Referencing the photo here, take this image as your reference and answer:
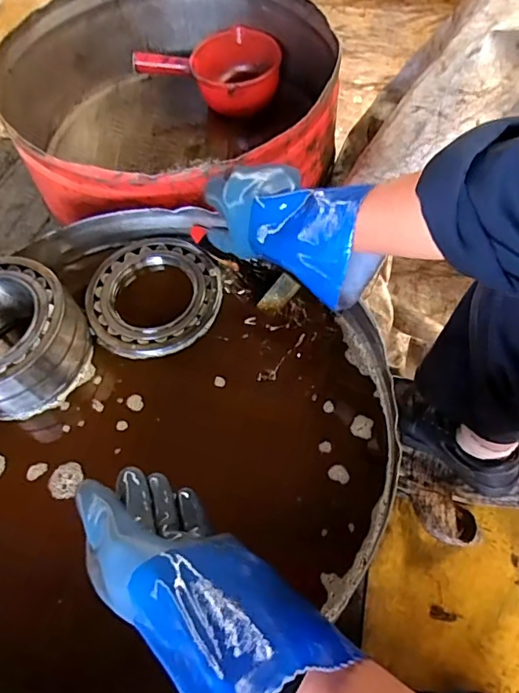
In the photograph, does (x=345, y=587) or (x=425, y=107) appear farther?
(x=425, y=107)

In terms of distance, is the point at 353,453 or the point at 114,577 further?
the point at 353,453

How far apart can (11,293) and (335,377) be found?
407 millimetres

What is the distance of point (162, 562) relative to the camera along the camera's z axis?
29.1cm

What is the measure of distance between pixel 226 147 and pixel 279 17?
26.3 cm

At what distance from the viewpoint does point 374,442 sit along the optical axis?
54.5 cm

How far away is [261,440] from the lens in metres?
0.556

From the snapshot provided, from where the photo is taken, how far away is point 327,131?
2.771 feet

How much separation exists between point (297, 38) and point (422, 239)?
2.530ft

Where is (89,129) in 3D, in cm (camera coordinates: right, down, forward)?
(-34.5, -43.9, 103.1)

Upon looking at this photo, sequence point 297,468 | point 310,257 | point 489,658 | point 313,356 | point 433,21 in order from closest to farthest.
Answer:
1. point 310,257
2. point 297,468
3. point 313,356
4. point 489,658
5. point 433,21

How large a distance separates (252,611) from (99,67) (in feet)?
3.660

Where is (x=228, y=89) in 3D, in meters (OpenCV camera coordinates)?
(-0.058, -0.494, 0.972)

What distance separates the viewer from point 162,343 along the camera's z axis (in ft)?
2.063

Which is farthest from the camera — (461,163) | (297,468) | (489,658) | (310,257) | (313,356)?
(489,658)

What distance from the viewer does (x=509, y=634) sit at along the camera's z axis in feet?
2.320

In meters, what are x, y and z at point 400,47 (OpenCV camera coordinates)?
(0.393, -0.826, 1.387)

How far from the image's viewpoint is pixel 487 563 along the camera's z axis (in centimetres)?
75.7

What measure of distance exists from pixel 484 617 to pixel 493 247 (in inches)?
24.37

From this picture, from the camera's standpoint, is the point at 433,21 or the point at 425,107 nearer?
the point at 425,107

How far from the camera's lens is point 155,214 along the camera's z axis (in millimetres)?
684

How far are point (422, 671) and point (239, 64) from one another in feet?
3.756

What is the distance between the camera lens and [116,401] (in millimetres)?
593
